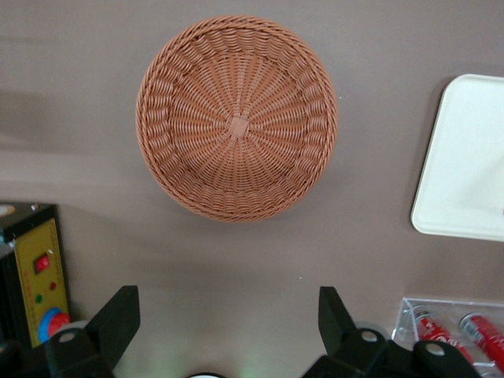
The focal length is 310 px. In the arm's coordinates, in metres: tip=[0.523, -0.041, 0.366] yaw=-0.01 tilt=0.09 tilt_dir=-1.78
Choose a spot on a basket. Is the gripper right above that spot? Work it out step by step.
Basket: at (236, 118)
Going straight down, the gripper lands at: (249, 171)
Gap right in the image: about -0.018 m
Gap up in the image: about 0.086 m
Image right, in the arm's axes = (cos(yaw), sin(yaw)) = (cos(-0.01), sin(-0.01)) = (1.000, -0.010)
Image up, in the arm's axes = (-sin(yaw), cos(yaw)) = (0.010, 1.000)
Move = gap right * image right + gap up * image up = -0.018 * (1.000, -0.010) + 0.086 * (0.010, 1.000) = (-0.017, 0.086) m
Target = tip + move = (0.523, -0.041) + (-0.017, 0.086) = (0.506, 0.045) m
Length of the move = sqrt((-0.017)^2 + 0.086^2) = 0.088 m
Lined up (within 0.02 m)? 0.088 >= 0.02, so no
